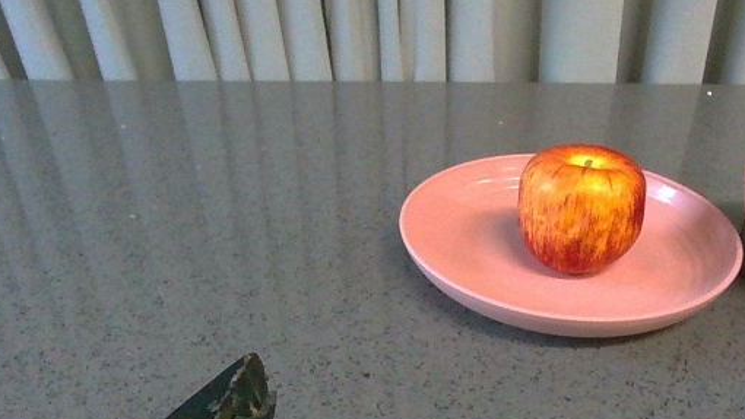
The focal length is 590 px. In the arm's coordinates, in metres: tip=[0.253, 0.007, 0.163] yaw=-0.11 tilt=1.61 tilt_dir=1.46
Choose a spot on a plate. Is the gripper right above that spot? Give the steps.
Plate: pixel (463, 247)
Where the gripper would land: below the picture
Offset right in the picture ≈ 0.004 m
Offset up in the picture ≈ 0.232 m
Picture right, in the arm's axes = (cos(yaw), sin(yaw)) = (cos(-0.11), sin(-0.11)) = (0.994, -0.110)
Picture up, in the arm's axes = (-sin(yaw), cos(yaw)) = (0.110, 0.994)
Move = offset right * picture right + offset up * picture up = 0.004 * (0.994, -0.110) + 0.232 * (0.110, 0.994) = (0.029, 0.230) m
New position = tip + move = (0.253, 0.007) + (0.029, 0.230) = (0.282, 0.237) m
Length of the move = sqrt(0.029^2 + 0.230^2) = 0.232 m
Lined up (within 0.02 m)? 0.232 >= 0.02, so no
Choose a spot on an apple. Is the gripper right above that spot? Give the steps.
Apple: pixel (582, 208)
Where the gripper would land: below the picture
Offset right in the picture ≈ 0.060 m
Offset up in the picture ≈ 0.185 m
Picture right, in the arm's axes = (cos(yaw), sin(yaw)) = (cos(-0.11), sin(-0.11)) = (0.994, -0.110)
Picture up, in the arm's axes = (-sin(yaw), cos(yaw)) = (0.110, 0.994)
Move = offset right * picture right + offset up * picture up = 0.060 * (0.994, -0.110) + 0.185 * (0.110, 0.994) = (0.080, 0.177) m
New position = tip + move = (0.253, 0.007) + (0.080, 0.177) = (0.333, 0.184) m
Length of the move = sqrt(0.080^2 + 0.177^2) = 0.194 m
Lined up (within 0.02 m)? 0.194 >= 0.02, so no
